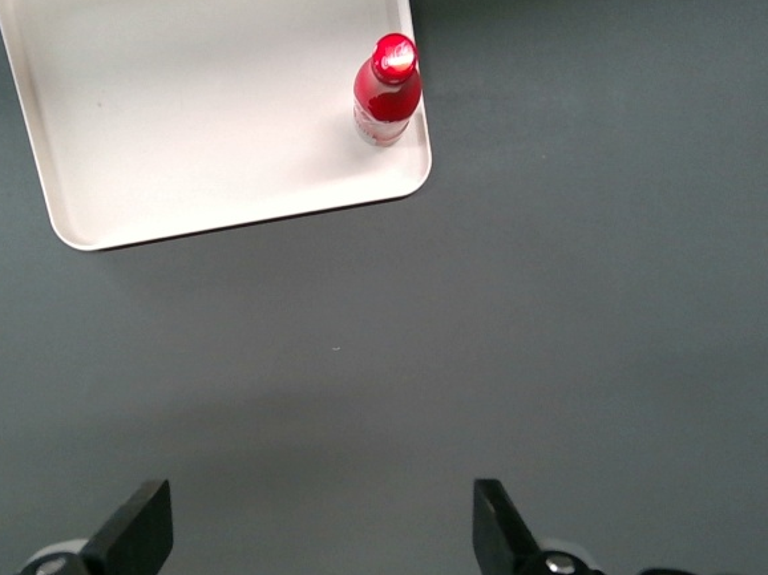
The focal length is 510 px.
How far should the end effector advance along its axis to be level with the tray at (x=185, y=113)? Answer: 366 millimetres.
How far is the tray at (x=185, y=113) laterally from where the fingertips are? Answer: 151 millimetres left.
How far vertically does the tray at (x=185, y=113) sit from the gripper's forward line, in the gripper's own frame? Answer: 201 millimetres up.
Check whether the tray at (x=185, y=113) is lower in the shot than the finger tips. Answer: No.
